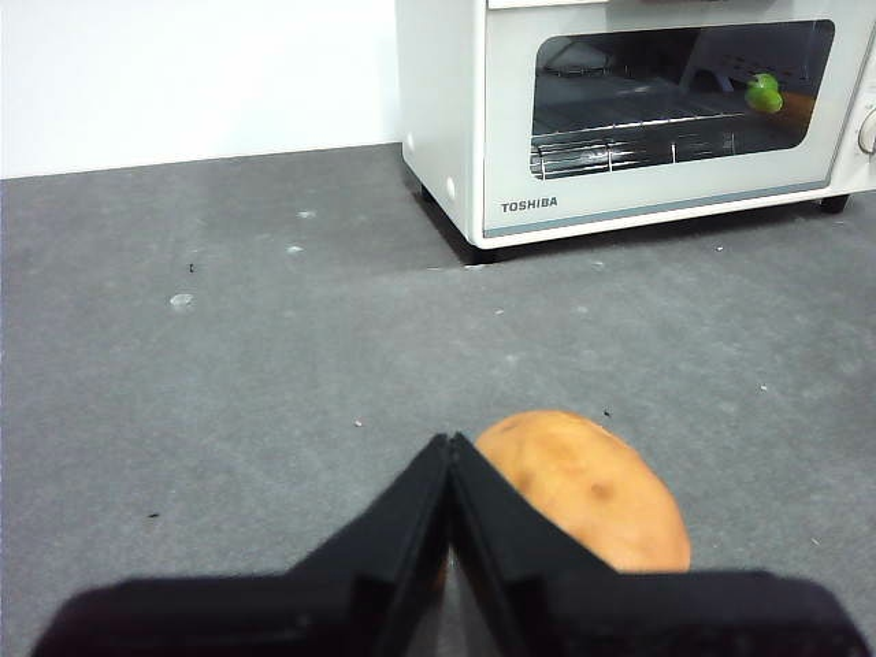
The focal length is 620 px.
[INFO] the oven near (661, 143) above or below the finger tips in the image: above
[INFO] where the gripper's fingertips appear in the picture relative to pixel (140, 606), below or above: above
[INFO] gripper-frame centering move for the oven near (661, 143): right: 15.0 centimetres; up: 4.0 centimetres
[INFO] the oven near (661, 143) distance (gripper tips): 38.7 centimetres
